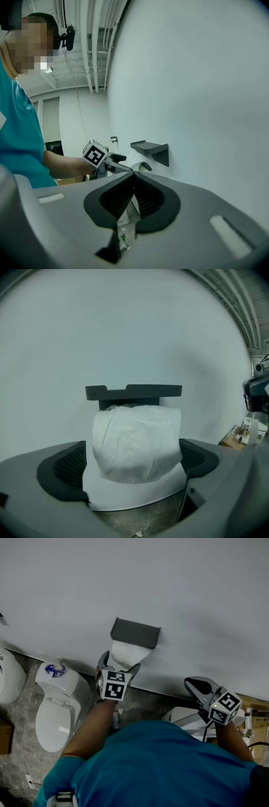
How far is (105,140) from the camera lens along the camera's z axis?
7.452ft

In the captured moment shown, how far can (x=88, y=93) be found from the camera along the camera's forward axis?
7.013 feet

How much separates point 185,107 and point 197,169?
173 mm

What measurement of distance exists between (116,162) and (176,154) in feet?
0.852

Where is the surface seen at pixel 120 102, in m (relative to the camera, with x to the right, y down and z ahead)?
(-0.151, -0.342, 0.814)

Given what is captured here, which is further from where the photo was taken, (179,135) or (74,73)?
(74,73)

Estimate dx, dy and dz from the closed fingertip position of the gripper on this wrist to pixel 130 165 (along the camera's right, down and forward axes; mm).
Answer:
(-11, 63, 177)

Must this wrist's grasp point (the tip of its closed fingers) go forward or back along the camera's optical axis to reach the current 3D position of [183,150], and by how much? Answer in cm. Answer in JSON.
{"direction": "forward", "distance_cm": 10.5}

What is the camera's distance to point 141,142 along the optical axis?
0.420m

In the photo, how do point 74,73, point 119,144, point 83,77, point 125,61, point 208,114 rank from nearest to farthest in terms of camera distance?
point 208,114
point 125,61
point 119,144
point 74,73
point 83,77

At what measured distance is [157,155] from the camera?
1.084ft

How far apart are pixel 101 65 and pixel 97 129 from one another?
1.691 m

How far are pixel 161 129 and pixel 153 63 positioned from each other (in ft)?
0.923

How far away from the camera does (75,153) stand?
6.520ft

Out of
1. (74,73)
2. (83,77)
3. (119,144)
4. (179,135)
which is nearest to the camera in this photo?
(179,135)

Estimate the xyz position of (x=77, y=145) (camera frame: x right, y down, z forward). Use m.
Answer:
(-1.660, 0.314, 2.013)

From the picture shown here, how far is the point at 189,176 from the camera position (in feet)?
0.636

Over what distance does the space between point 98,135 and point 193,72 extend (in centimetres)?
240.1

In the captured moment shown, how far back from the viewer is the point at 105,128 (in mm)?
2275

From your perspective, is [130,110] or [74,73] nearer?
[130,110]

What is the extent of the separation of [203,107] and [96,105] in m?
2.588

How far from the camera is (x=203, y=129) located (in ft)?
0.496

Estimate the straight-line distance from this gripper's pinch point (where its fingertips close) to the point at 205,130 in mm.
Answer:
182

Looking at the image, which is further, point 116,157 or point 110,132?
point 110,132

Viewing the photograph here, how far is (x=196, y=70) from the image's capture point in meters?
0.128

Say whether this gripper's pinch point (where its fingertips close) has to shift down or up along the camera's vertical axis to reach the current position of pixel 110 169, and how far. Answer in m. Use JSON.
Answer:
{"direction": "down", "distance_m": 0.072}

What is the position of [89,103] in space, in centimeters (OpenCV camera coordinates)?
(-135.7, -94.5, 215.7)
